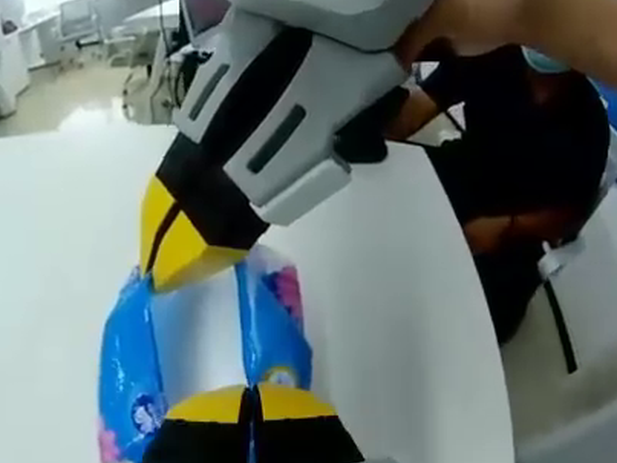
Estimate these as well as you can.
Pixel <375, 52> is at a depth of 8 centimeters.
From the viewpoint of this photo, pixel <265, 407> is 9 centimeters away.
In camera coordinates, pixel <137, 6> has a depth of 281 centimeters.
In this image, the depth of pixel <453, 373> is roughly 27 centimeters.
The range from the camera to pixel <391, 210> is 42 centimeters.
Comparing pixel <35, 420> with pixel <84, 66>, the nearer to the camera is pixel <35, 420>.
Measured point to point, pixel <84, 66> and pixel <453, 373> are 432 centimeters apart.
